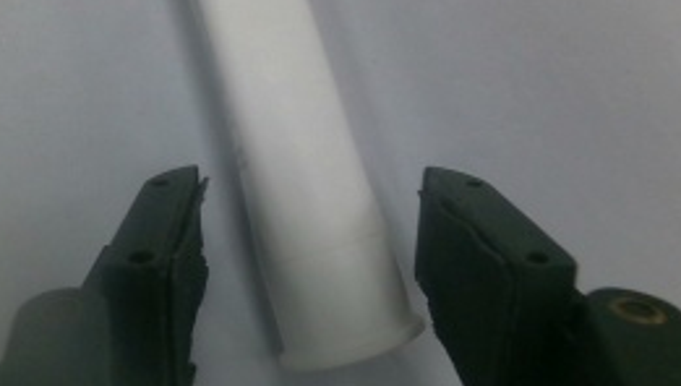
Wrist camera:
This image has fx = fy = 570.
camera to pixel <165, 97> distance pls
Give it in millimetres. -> 115 mm.
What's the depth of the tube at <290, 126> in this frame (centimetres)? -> 9.9 cm.
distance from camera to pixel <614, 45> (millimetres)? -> 142 mm.
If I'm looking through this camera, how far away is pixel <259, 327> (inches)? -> 4.6 in.
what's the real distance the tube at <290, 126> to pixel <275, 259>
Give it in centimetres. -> 2.4 cm.
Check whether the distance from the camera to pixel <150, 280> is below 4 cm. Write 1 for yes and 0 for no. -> 0
